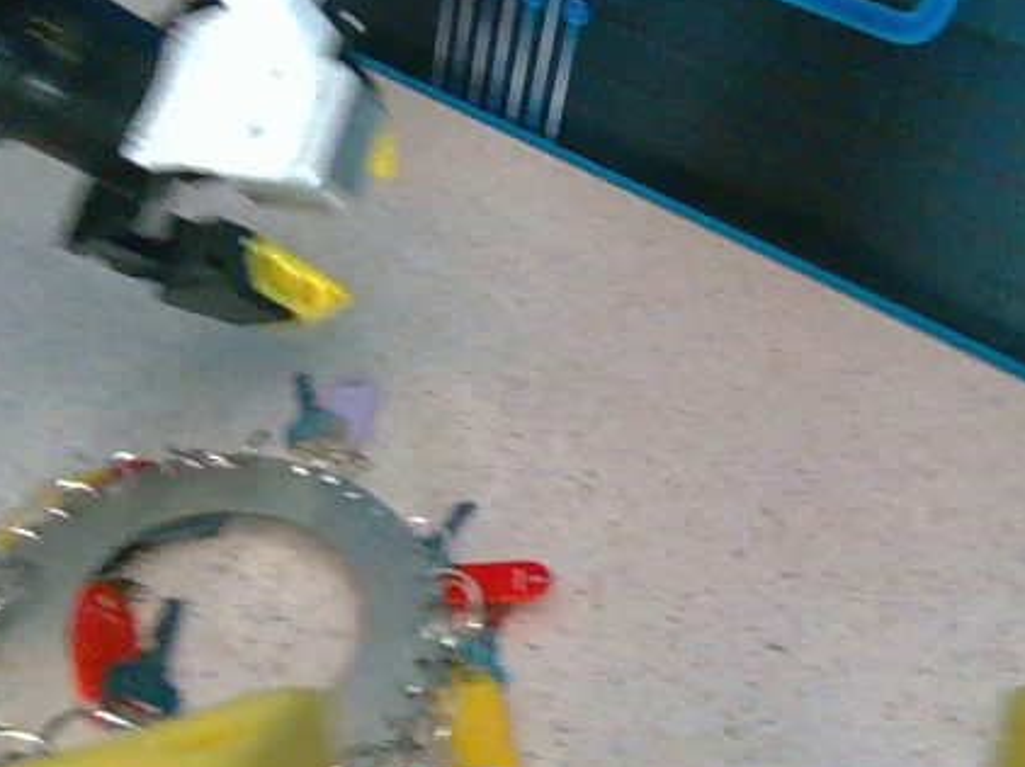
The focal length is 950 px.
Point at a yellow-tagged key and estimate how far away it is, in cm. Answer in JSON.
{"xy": [469, 705], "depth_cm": 30.3}
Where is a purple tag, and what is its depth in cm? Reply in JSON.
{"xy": [350, 401], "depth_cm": 41.1}
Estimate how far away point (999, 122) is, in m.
0.553
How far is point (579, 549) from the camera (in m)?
0.374
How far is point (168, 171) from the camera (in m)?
0.294
